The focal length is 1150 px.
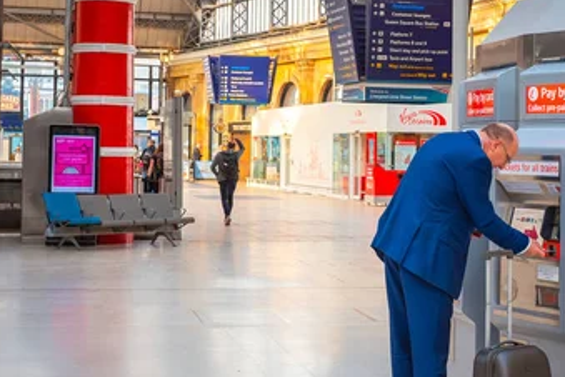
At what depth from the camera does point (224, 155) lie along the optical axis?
22867mm

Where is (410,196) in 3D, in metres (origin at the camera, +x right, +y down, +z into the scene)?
(0.57, 0.03, 5.13)

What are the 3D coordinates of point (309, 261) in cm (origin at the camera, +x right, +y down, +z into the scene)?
(35, 95, 1514)

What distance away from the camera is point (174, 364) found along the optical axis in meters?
7.41

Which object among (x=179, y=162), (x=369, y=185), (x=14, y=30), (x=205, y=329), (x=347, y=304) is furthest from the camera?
(x=14, y=30)

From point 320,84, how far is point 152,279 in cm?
3526

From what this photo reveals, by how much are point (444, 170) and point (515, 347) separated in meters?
0.83

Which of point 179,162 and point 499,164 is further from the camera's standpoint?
point 179,162

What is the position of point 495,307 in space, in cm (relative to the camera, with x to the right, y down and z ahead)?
(105, 59, 566)

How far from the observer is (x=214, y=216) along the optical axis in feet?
84.7

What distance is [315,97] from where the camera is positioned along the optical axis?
47.3m

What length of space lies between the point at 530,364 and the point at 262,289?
6864 mm

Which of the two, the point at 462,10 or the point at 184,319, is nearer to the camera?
the point at 184,319

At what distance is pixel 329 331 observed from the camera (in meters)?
8.94

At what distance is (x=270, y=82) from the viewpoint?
47.8 meters

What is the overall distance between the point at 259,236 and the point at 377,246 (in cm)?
1455

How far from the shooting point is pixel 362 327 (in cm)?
915

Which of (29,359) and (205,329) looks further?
(205,329)

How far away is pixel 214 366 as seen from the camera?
735 cm

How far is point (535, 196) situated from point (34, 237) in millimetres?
13057

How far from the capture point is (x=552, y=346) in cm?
548

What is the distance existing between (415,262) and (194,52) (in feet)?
181

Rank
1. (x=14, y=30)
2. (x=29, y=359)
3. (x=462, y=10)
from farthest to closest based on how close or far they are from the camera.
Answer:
(x=14, y=30), (x=462, y=10), (x=29, y=359)
